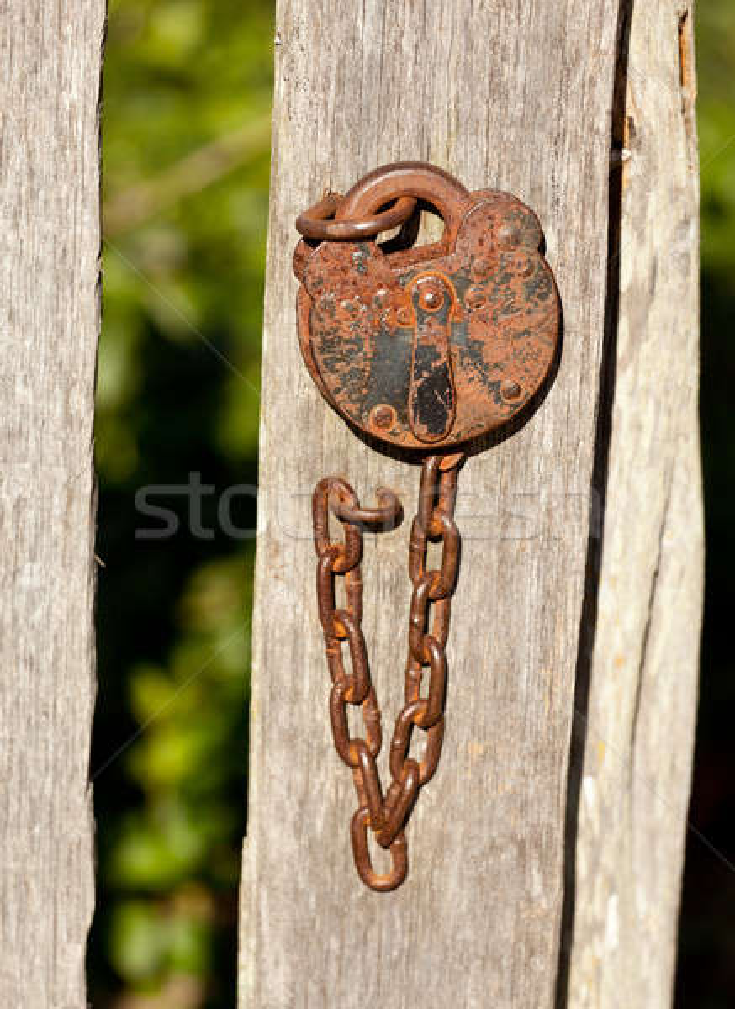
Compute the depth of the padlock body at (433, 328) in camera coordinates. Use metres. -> Approx. 0.501 metres
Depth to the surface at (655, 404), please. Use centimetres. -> Approx. 56.4 centimetres
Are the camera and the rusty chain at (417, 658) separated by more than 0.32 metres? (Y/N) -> Y
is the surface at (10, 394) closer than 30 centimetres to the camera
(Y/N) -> N
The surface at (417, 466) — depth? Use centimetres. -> Approx. 52.5 centimetres
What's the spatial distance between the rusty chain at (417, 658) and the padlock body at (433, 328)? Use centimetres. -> Approx. 10.2 centimetres
